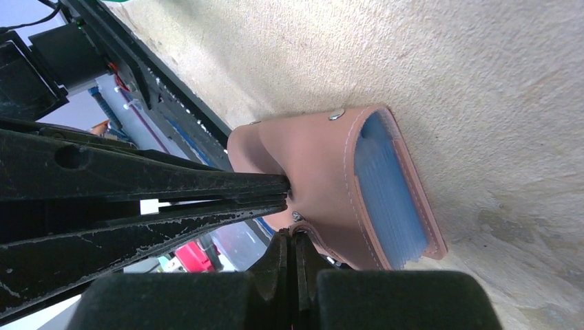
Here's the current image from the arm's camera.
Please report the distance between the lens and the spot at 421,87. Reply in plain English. The spot at 421,87 has a depth from the camera of 3.5 inches.
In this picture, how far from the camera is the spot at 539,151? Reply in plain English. Seen from the camera, the spot at 539,151 lies at a depth of 2.9 inches.
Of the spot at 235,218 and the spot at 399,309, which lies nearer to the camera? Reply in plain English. Between the spot at 235,218 and the spot at 399,309, the one that comes first in depth is the spot at 399,309.
